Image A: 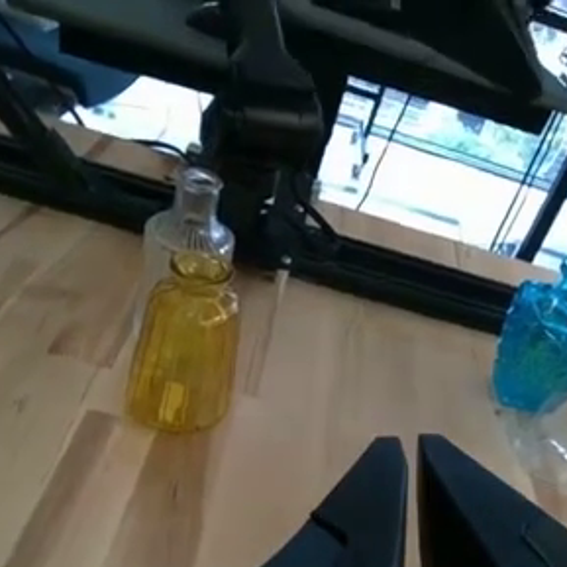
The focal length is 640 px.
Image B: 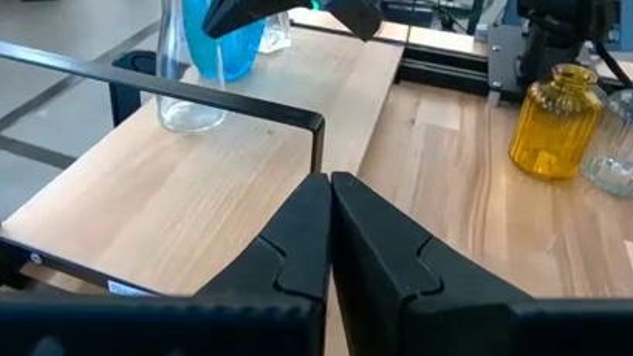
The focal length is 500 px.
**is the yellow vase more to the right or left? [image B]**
right

